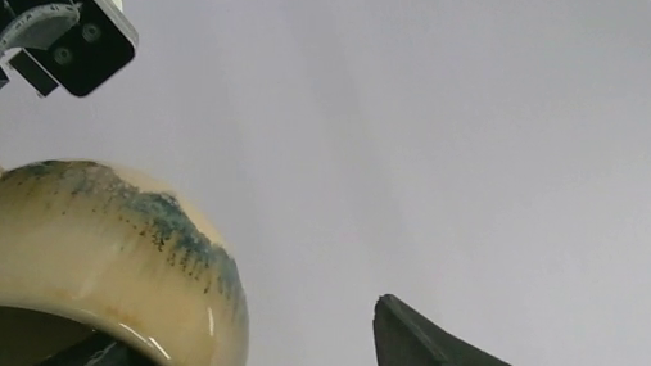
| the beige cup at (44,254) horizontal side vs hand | left |
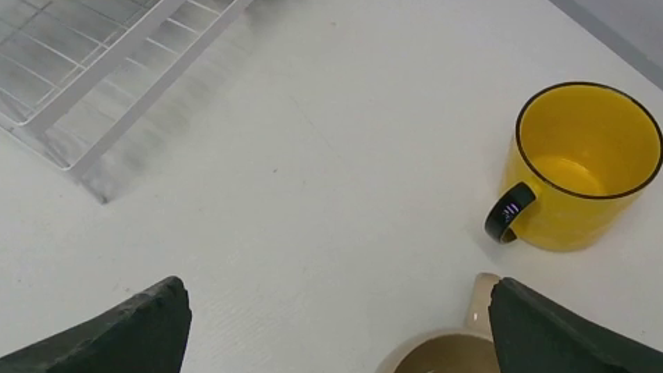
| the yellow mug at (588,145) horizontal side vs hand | right |
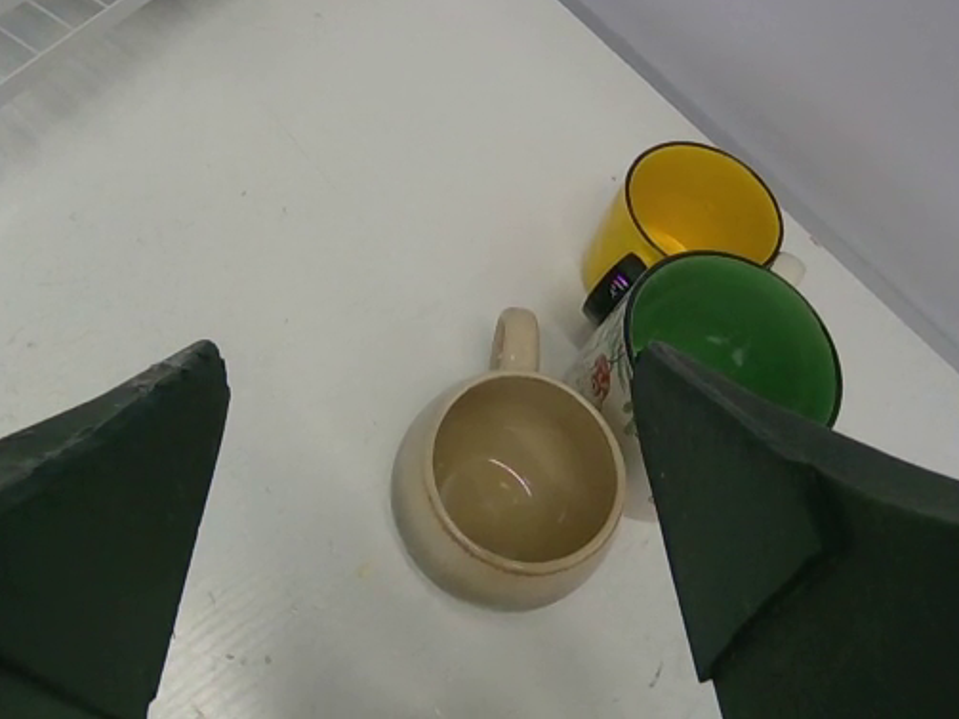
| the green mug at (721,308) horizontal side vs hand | right |
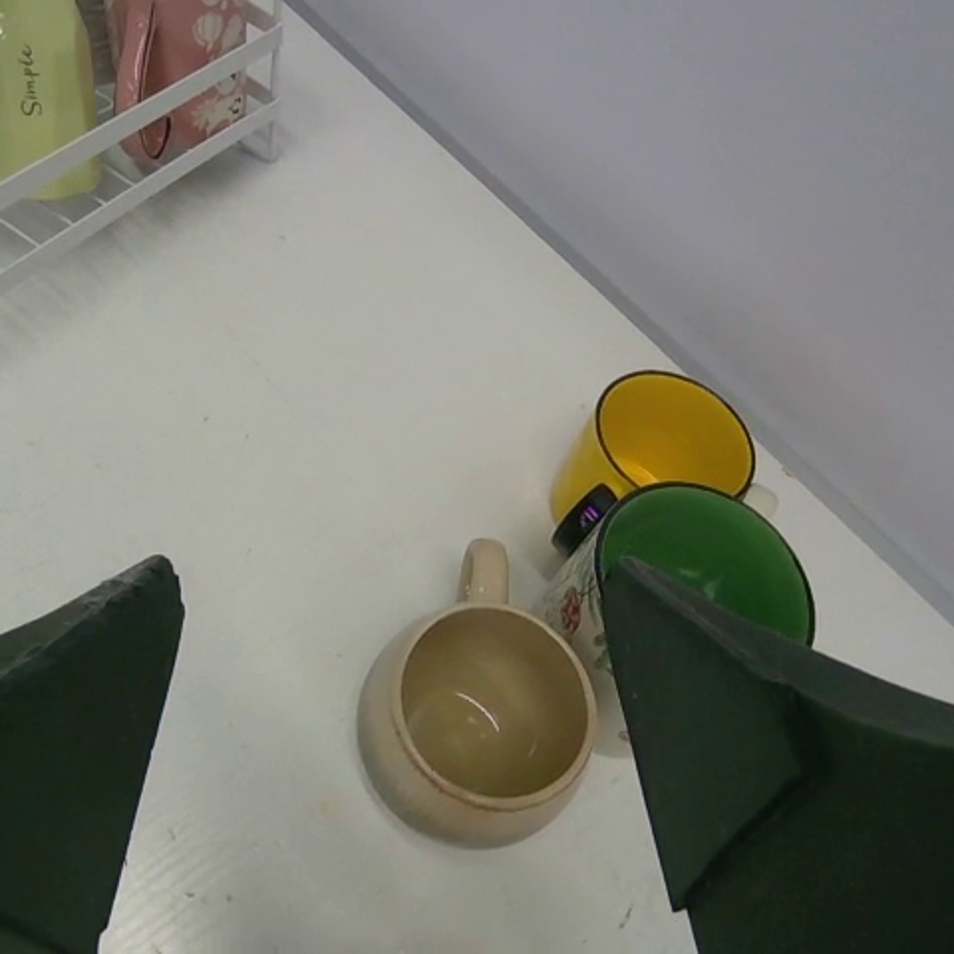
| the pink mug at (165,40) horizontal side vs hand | left |
